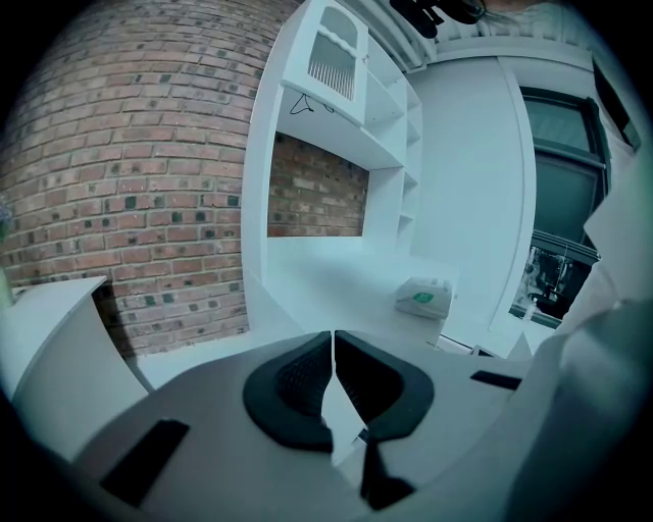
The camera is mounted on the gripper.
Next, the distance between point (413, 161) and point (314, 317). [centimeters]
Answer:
Estimated: 111.8cm.
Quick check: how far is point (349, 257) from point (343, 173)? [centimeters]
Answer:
roughly 49.3cm
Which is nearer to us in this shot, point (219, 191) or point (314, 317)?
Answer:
Looks like point (314, 317).
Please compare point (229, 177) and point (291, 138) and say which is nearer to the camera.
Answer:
That would be point (229, 177).
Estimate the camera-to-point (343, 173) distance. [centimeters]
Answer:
Estimated at 82.0cm.
